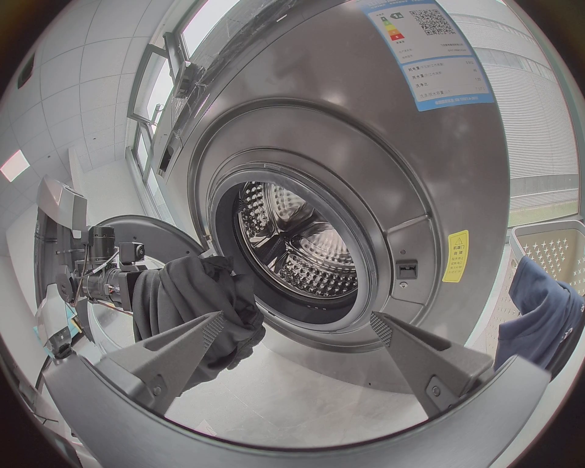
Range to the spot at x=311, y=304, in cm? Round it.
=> Approx. 34 cm
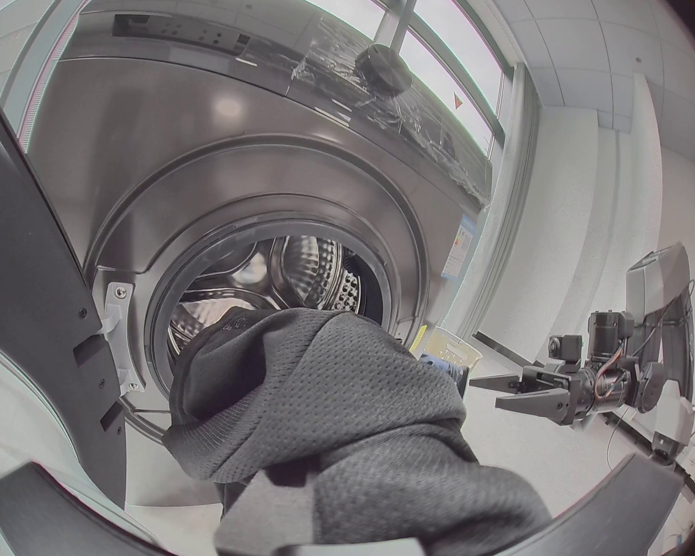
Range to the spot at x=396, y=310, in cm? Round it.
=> Approx. 33 cm
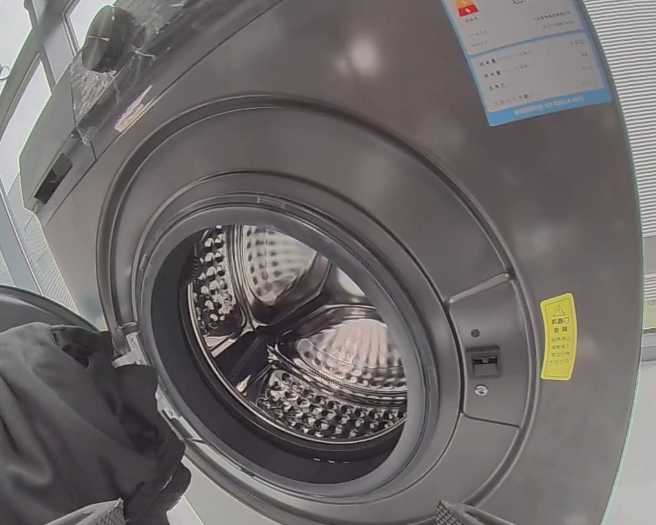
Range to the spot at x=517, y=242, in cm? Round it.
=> Approx. 18 cm
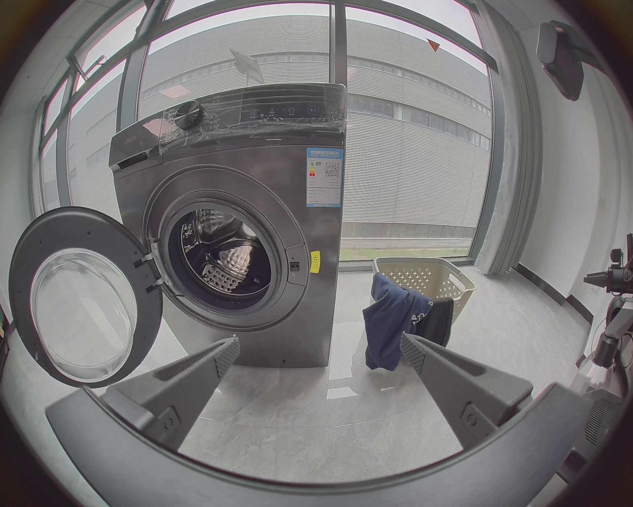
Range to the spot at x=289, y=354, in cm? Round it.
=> Approx. 53 cm
